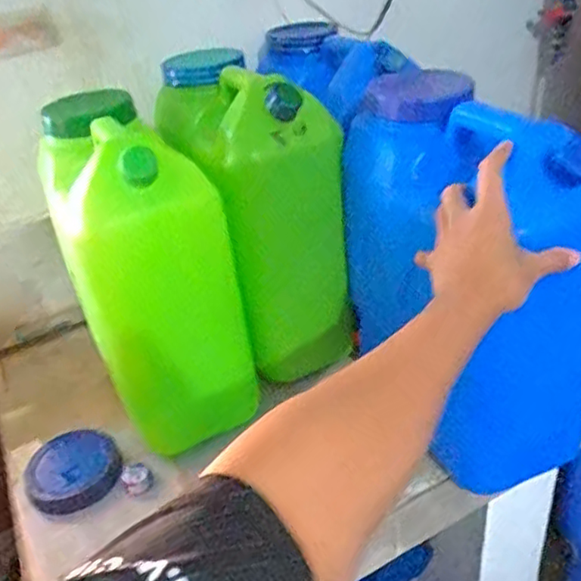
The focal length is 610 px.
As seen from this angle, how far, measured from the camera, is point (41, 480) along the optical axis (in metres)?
0.776

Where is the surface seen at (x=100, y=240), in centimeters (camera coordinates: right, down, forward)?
(-20.6, -5.5, 66.2)

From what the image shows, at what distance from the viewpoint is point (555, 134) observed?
51.2cm

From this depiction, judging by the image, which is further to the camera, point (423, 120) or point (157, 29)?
point (157, 29)

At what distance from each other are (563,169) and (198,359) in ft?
1.790

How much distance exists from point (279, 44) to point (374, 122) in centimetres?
29.9

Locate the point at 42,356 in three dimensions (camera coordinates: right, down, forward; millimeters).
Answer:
(-420, 112, 1035)

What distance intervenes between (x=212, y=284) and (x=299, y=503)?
1.759ft

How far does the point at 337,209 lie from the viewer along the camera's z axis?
0.821m

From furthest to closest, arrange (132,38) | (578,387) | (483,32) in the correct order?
(483,32), (132,38), (578,387)

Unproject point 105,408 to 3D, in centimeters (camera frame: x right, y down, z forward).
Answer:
(-28.4, 18.1, 93.8)

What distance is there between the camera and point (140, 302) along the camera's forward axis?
2.521ft

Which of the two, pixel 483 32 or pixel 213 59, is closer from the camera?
pixel 213 59

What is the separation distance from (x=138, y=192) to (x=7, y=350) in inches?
21.69

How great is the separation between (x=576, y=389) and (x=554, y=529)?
0.463 meters

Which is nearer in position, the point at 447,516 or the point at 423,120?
the point at 423,120

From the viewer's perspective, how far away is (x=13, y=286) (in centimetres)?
115.9

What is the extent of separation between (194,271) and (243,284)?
0.275 ft

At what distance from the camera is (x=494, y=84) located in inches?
53.02

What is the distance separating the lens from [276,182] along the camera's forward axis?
0.746 meters

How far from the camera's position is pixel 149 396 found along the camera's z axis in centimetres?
87.4

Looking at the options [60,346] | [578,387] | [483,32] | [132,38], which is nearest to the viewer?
[578,387]

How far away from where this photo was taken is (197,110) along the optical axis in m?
0.826
